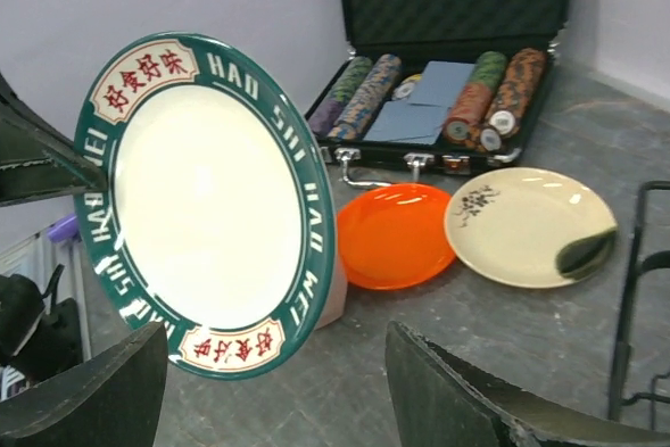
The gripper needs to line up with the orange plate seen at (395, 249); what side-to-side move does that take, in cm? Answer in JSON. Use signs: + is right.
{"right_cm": 12.5}
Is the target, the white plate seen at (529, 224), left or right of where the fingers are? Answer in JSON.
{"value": "right"}
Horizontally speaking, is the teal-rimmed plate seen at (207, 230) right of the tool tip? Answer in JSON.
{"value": false}
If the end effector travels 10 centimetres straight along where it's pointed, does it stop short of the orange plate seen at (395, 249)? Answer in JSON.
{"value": true}
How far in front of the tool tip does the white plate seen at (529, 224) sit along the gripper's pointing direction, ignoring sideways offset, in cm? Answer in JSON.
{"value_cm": 26.4}
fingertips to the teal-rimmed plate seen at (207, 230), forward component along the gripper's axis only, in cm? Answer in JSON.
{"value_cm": 13.1}
